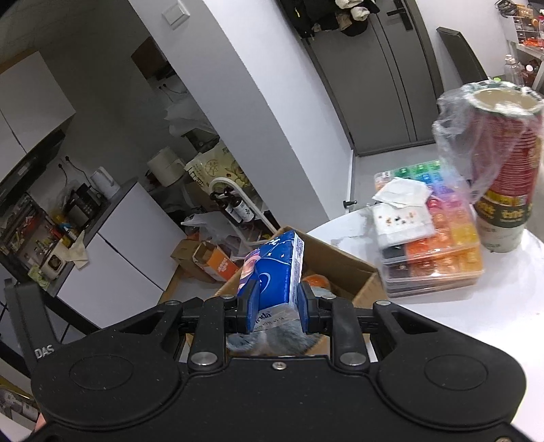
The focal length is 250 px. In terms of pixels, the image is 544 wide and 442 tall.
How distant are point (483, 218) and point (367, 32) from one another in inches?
58.47

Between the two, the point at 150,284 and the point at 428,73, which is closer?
the point at 428,73

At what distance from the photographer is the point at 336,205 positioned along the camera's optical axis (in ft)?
4.075

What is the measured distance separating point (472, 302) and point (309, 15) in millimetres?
1440

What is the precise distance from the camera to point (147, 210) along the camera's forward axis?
5.260ft

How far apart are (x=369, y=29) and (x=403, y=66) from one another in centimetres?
32.0

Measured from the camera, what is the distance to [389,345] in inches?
2.63

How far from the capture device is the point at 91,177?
4.751 ft

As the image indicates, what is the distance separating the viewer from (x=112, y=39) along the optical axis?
127.5 centimetres

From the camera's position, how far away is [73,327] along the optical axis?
50.73 inches

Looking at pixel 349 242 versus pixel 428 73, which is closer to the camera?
pixel 349 242

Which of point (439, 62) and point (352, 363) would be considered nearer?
point (352, 363)

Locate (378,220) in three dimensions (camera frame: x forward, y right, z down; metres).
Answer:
(0.315, 0.130, -0.006)

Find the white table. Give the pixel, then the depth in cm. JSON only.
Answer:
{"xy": [462, 311], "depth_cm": 23.4}

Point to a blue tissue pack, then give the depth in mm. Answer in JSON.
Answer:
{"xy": [275, 268], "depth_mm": 151}

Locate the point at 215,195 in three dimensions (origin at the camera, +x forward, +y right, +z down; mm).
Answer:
(1113, -287, -131)

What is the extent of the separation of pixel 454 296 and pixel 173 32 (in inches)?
39.97

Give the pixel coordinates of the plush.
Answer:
(268, 340)

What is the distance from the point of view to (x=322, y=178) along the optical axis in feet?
3.693

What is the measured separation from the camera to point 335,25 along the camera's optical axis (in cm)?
104.9
